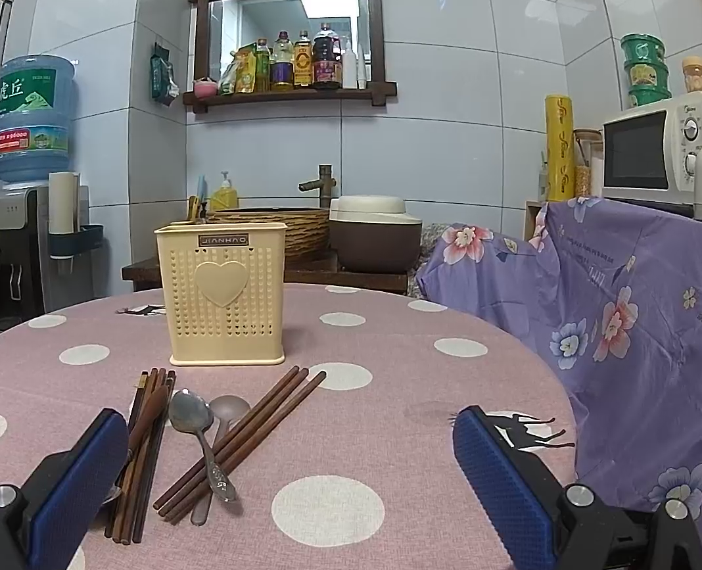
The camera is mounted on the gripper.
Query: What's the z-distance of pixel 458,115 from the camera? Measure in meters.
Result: 1.337
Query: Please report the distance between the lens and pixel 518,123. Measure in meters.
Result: 1.331
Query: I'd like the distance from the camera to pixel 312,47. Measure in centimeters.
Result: 122.7
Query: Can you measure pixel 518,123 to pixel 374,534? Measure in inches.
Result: 58.3
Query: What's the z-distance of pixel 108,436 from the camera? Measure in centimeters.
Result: 8.4
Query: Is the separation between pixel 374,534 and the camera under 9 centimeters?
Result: No
